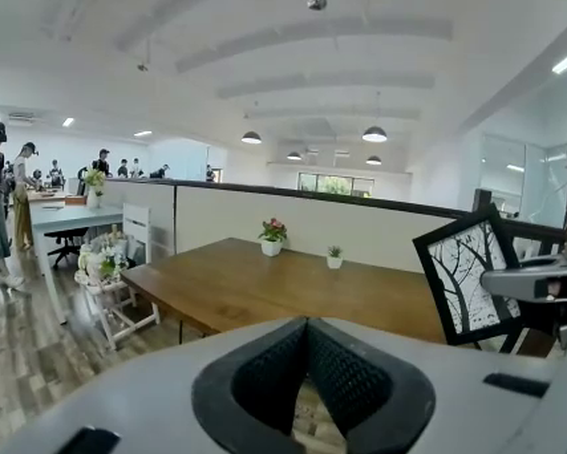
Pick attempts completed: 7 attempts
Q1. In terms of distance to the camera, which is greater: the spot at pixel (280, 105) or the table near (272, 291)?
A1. spot at pixel (280, 105)

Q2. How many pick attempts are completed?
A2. 7 pick attempts have been completed.

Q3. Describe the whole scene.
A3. A gripper is in front of a brown wooden table holding two small potted plants, in a large white room with hanging lamps. A framed black-and-white picture is tilted at the right, next to a metallic gripper-like part. Behind a low partition and off to the left, several people are standing around.

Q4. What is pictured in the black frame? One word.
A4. Trees

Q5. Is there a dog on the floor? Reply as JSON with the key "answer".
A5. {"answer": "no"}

